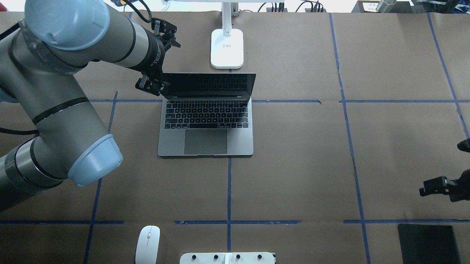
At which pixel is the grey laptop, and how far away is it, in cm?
(202, 113), 86.7 cm
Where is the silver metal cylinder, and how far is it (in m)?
(384, 6), 1.077 m
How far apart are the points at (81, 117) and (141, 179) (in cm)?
48.6
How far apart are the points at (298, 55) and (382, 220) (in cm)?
62.2
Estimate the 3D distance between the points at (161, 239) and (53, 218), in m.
0.327
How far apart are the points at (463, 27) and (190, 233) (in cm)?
129.3
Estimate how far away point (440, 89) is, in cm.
92.5
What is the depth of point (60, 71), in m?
0.338
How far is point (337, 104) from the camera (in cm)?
89.6
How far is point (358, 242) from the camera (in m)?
0.740
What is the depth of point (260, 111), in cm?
88.6
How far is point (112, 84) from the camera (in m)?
0.918
